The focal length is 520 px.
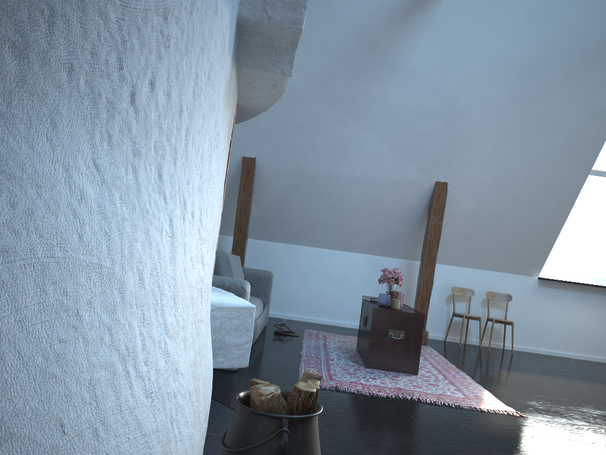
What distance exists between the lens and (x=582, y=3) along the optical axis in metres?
4.71

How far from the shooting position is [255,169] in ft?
20.1

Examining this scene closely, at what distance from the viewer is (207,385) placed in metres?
1.30

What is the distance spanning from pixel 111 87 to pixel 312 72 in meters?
4.65

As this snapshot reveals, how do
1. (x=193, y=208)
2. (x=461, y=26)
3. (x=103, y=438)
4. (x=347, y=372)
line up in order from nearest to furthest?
(x=103, y=438), (x=193, y=208), (x=347, y=372), (x=461, y=26)

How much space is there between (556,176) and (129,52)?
574 centimetres

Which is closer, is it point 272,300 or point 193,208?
point 193,208

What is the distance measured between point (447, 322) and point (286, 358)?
10.3 feet

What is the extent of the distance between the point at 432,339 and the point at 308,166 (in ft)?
8.79

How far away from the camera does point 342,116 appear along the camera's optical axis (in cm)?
560

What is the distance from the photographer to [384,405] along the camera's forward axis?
318 cm

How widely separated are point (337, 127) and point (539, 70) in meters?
2.06

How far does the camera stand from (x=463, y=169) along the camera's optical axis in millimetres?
5842

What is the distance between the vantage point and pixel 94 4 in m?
0.87

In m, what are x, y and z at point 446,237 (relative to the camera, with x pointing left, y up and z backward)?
(-1.76, -0.12, -6.43)

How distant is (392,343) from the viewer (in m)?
4.24

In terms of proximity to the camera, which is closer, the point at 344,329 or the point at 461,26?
the point at 461,26

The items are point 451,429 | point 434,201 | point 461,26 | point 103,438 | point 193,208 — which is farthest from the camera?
point 434,201

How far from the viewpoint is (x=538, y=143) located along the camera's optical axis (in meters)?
5.56

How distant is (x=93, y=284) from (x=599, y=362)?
7.19 meters

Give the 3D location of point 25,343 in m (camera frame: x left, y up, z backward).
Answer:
(0.34, -0.14, -0.64)

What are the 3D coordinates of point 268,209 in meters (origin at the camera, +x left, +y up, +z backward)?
(0.42, 0.22, -6.44)

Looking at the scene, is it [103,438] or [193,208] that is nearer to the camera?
[103,438]
